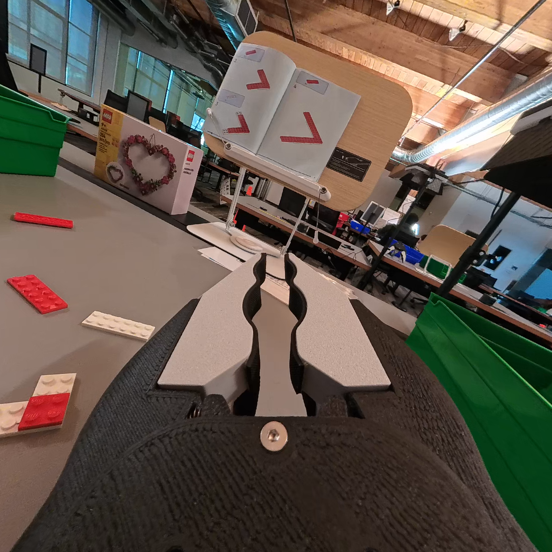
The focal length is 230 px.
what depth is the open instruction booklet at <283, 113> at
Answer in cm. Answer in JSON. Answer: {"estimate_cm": 42}
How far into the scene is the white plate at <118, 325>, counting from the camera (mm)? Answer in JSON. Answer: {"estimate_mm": 189}
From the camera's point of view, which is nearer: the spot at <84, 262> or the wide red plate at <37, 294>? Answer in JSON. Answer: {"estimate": "wide red plate at <37, 294>"}
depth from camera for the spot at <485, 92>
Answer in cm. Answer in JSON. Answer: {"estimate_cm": 330}
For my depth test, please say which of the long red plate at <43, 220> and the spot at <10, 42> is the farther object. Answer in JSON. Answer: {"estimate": "spot at <10, 42>"}
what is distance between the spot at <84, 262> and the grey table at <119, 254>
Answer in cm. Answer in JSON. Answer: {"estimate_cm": 4}
